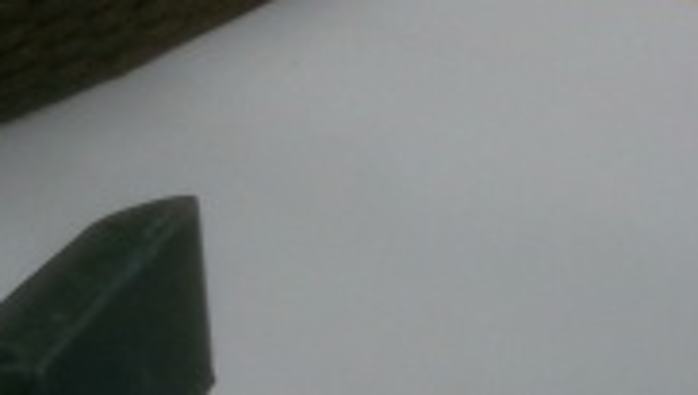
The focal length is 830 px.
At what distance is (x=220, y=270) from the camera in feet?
1.019

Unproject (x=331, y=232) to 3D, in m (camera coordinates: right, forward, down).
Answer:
(-0.006, 0.319, 0.013)

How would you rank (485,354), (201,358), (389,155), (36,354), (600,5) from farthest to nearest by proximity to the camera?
1. (600,5)
2. (389,155)
3. (485,354)
4. (201,358)
5. (36,354)

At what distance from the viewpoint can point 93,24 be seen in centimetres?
42.7

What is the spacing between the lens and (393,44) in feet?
1.443

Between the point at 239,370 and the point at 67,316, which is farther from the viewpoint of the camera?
the point at 239,370

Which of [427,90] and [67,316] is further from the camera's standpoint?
[427,90]

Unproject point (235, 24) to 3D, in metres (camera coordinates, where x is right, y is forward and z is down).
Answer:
(-0.062, 0.480, -0.098)

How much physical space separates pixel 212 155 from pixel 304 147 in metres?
0.040

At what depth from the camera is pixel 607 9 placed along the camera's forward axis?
446 millimetres

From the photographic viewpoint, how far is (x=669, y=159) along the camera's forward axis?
33.0 centimetres

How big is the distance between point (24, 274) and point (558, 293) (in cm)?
19.5

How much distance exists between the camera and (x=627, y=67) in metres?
0.395

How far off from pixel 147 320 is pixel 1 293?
0.250 metres

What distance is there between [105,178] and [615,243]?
214 mm

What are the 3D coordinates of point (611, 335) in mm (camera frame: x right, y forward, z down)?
(84, 260, 44)

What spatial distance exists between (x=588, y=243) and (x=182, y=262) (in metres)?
0.226

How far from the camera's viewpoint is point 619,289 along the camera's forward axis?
0.276 metres

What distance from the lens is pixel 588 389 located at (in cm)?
24.4

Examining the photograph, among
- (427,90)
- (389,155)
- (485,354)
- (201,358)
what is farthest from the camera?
(427,90)

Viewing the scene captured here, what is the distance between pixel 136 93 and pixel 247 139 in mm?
78

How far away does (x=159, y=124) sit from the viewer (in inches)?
15.74

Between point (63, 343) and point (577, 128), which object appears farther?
point (577, 128)
